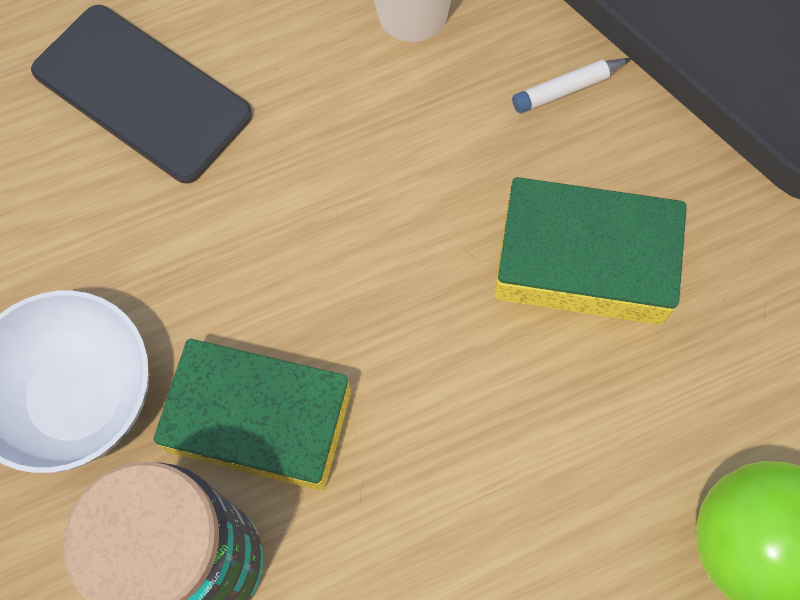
What distance separates the spot at pixel (734, 540) from the camera, in centimeters? Just the number.
50.0
I want to know how far the spot at pixel (721, 34) is from the camera. Give it in centimeters. Just the number.
67.8
What depth does the camera see the spot at pixel (710, 203) at, in centimeters? Just the number.
63.7
Tell me how far it is between the jar at (160, 538) and the phone at (142, 93). Give it in centimeters. Just the number.
34.3
Can you see whether the spot at pixel (50, 113) or the jar at (160, 538) is farther from the camera?
spot at pixel (50, 113)
Is the gap between the camera and the sponge at (592, 251) smaller than 40 centimetres?
Nope
depth from camera for the phone at (142, 93)
Give it in centimeters. Just the number.
66.4
How far does the spot at pixel (259, 239) lie from the point of view of this shot, in centimeters? Just the number.
63.4
